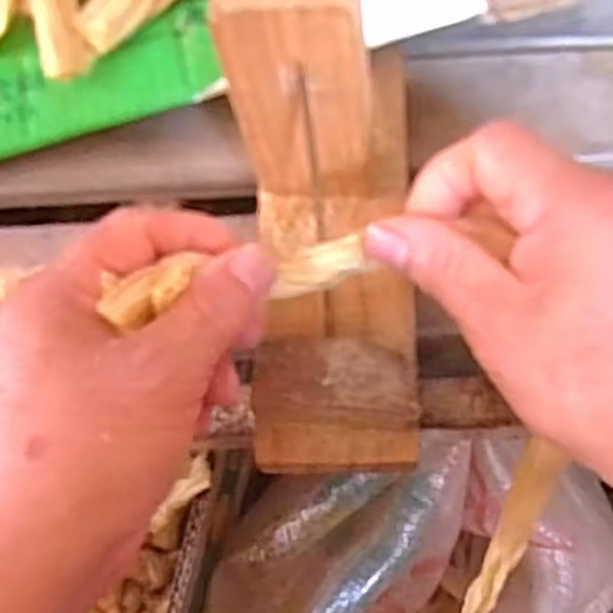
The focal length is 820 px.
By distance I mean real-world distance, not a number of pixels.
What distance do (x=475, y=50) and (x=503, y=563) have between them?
0.229 m

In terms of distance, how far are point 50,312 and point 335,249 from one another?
9.3cm

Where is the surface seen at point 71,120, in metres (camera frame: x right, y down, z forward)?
(-0.097, -0.076, 0.348)

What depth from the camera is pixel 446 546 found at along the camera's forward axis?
43.0 cm

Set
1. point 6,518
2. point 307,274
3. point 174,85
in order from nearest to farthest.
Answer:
point 6,518
point 307,274
point 174,85

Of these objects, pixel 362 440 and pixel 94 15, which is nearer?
pixel 362 440

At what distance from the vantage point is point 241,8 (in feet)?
0.784

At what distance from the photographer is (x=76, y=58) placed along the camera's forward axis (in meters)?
0.349

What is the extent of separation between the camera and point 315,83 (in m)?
0.259

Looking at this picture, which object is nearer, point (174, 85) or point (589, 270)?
point (589, 270)

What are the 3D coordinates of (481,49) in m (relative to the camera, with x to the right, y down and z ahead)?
(0.078, -0.114, 0.375)

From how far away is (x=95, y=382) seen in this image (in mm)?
227

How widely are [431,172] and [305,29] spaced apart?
5.7 cm

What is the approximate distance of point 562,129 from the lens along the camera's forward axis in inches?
13.99

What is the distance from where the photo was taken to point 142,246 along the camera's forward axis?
26.2 centimetres

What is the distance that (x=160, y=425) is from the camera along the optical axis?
0.772 ft

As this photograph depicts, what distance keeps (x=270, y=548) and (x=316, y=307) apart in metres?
0.183

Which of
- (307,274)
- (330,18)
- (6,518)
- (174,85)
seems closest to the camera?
(6,518)

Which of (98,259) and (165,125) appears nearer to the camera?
(98,259)

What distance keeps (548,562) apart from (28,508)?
30.9cm

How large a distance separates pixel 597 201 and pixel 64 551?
171 millimetres

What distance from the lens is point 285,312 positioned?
0.310 m

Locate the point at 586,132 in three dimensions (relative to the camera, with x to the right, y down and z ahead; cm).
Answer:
(12.0, -7.4, 35.4)
